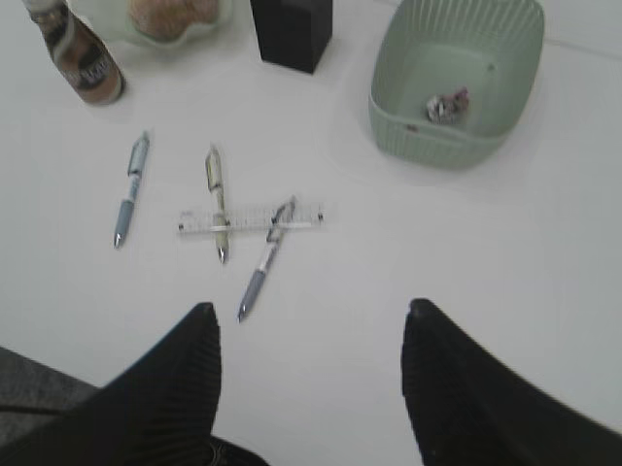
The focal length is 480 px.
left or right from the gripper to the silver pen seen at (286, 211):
left
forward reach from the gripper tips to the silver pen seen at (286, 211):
37 cm
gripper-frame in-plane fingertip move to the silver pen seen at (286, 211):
2 cm to the left, then 14 cm down
